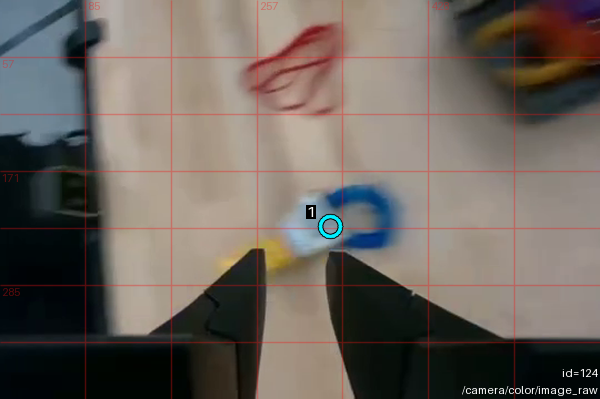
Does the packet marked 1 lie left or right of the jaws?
right
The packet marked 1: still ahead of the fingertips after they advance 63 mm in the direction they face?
yes
